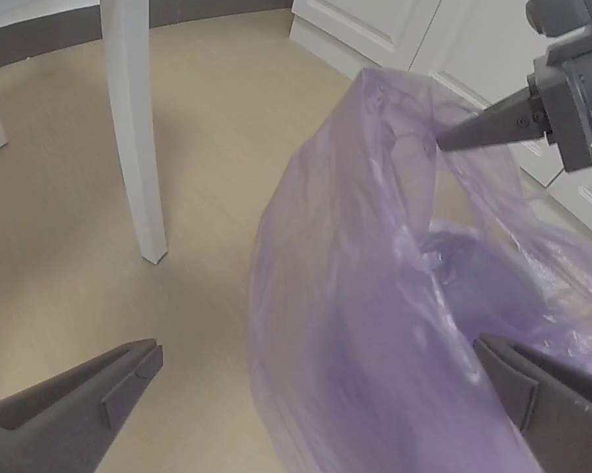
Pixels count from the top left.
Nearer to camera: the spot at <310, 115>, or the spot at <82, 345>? the spot at <82, 345>
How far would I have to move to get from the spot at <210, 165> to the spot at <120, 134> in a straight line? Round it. 29 cm
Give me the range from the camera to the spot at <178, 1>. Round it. 76 cm
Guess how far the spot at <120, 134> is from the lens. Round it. 27 cm
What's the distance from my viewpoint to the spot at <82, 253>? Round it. 41 cm
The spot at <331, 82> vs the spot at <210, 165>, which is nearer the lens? the spot at <210, 165>
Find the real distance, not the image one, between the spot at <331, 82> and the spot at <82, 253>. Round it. 68 cm
